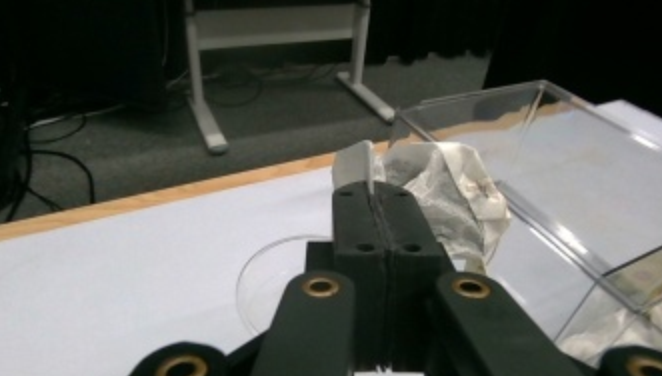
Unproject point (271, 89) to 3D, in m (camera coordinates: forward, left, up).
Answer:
(1.936, 0.267, 0.440)

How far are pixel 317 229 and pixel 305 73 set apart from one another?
6.007 feet

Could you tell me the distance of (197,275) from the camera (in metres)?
0.314

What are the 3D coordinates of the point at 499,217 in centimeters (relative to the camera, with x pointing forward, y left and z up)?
(13.4, -5.2, -0.9)

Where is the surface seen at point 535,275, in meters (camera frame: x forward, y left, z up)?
(0.228, -0.107, -0.046)

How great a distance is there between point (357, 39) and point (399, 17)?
1.489 ft

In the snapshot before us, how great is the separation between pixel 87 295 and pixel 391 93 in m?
1.884

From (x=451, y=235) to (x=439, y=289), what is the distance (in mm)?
50

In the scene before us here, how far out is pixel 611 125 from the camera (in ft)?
1.070

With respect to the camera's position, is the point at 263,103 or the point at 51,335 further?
the point at 263,103

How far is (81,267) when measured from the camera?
12.22 inches

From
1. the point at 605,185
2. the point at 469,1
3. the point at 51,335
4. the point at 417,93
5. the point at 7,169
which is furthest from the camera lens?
the point at 469,1

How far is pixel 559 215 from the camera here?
1.259 feet

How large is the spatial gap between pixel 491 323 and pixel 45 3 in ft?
5.688

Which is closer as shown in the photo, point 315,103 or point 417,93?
point 315,103

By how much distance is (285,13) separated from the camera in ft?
5.554

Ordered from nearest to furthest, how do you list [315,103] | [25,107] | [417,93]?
1. [25,107]
2. [315,103]
3. [417,93]

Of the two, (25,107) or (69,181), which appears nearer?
(69,181)

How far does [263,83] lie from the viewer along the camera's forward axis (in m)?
1.978

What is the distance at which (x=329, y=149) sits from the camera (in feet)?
5.213

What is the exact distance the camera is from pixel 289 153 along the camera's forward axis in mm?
1552

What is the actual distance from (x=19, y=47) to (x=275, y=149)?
98.5cm

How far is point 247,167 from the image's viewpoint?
4.806 ft
